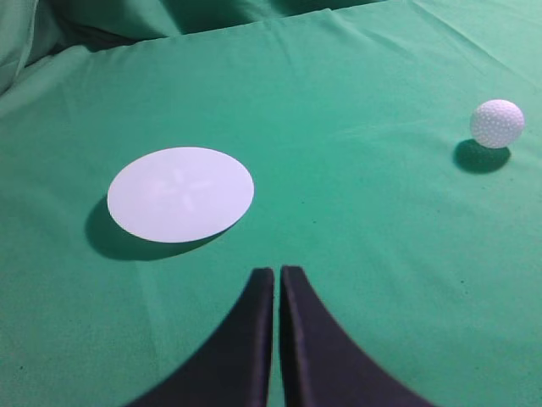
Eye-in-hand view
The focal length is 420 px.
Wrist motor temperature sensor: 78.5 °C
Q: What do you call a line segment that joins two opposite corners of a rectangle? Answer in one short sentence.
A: It is called a diagonal.
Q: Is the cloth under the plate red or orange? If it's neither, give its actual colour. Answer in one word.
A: Green
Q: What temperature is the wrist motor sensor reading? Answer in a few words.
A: 78.5 °C
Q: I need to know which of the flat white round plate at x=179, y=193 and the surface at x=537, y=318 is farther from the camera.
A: The flat white round plate at x=179, y=193
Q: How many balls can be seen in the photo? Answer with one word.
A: One
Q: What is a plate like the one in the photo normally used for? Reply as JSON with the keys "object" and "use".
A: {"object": "plate", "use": "holding or serving food"}
